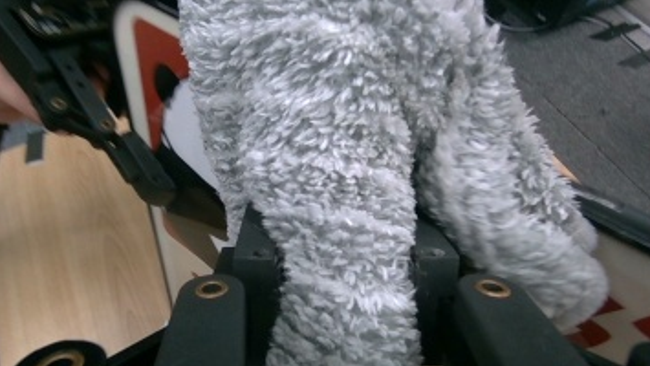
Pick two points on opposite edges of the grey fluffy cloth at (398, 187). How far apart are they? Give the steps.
True size ≈ 7.0 cm
Opposite edges: (228, 220), (550, 159)
Apparent size = √((550 − 228)² + (220 − 159)²) = 328 px
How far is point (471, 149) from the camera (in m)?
0.078
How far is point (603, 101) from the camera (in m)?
1.244
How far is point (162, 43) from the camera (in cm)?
15.9
